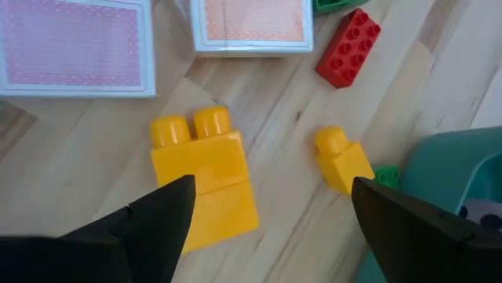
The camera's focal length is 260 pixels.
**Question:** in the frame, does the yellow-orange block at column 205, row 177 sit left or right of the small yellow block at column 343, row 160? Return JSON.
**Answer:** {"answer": "left"}

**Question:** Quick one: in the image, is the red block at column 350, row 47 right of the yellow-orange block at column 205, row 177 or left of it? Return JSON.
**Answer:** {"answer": "right"}

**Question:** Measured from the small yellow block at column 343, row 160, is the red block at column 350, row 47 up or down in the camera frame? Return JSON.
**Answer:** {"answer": "up"}

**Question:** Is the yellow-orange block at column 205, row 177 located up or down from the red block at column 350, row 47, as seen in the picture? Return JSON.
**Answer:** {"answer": "down"}

